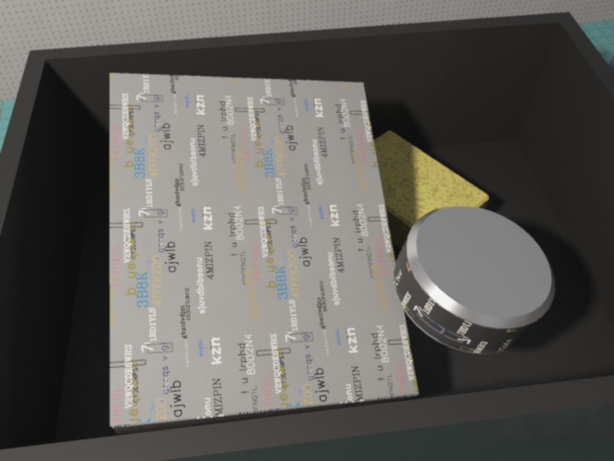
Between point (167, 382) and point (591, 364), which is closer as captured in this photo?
point (167, 382)

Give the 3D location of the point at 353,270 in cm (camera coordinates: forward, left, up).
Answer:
(34.7, -2.7, -2.3)

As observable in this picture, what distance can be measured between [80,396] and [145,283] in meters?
0.118

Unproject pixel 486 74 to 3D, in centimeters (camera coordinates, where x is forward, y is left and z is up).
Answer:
(47.3, -14.3, 12.4)

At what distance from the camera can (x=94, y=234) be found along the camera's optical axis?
46.6 centimetres

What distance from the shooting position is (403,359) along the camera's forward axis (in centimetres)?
33.4

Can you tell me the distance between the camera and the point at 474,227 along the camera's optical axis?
342 mm

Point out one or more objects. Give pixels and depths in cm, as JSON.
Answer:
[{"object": "box", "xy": [247, 253], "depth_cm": 33.6}]

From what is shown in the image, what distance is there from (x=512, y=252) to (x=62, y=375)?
0.960 feet

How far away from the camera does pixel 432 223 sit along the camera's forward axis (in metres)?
0.338

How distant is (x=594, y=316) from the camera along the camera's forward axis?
419 millimetres

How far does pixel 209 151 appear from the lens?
0.354 meters

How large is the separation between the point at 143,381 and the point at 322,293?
10.7cm

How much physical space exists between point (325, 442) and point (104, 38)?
71.3 centimetres

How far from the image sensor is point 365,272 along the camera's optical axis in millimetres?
348

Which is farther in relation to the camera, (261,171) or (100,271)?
(100,271)

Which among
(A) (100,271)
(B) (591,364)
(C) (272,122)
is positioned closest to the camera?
(C) (272,122)

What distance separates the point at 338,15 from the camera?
856 mm
